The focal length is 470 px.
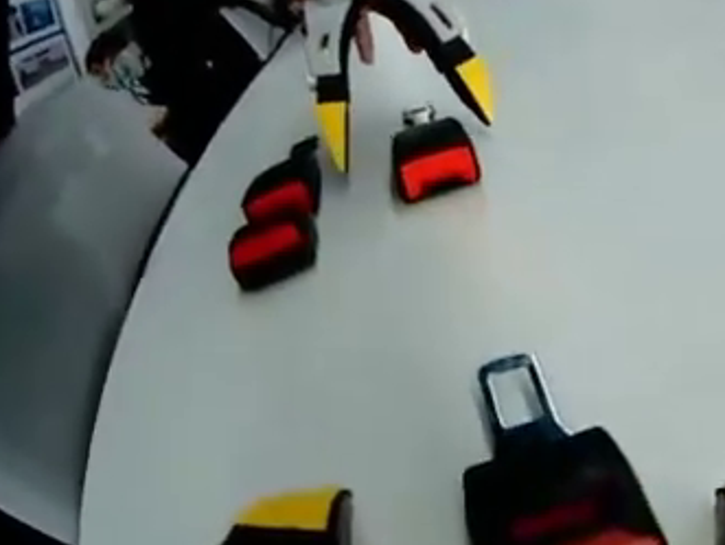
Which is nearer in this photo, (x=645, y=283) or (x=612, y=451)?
(x=612, y=451)

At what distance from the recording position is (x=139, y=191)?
17.61 inches

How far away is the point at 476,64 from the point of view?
0.949ft

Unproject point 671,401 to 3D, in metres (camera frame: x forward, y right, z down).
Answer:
(0.128, 0.103, 0.045)

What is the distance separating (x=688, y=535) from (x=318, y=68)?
33.0cm

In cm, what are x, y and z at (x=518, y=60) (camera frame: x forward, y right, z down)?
(44.0, 15.2, -23.1)

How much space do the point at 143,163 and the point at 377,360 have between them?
40.9cm

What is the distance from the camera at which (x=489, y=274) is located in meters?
0.210

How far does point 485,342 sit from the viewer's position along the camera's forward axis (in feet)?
0.596

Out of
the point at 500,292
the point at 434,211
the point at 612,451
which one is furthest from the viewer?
the point at 434,211

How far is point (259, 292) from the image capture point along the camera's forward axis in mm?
269

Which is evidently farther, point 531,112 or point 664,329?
point 531,112

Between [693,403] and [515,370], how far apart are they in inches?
2.57

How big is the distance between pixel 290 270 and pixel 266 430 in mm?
95

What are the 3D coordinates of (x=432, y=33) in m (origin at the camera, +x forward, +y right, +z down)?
(0.288, 0.038, -0.164)

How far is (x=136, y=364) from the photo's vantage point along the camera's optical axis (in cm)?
26.8

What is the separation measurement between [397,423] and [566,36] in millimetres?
508

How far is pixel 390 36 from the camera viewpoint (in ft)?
2.471

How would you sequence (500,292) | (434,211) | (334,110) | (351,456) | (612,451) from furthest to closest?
(334,110) > (434,211) > (500,292) > (351,456) > (612,451)

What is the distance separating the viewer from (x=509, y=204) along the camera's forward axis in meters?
0.246

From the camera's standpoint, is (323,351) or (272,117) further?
(272,117)

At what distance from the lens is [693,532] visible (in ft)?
0.309

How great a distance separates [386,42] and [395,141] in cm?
51.2
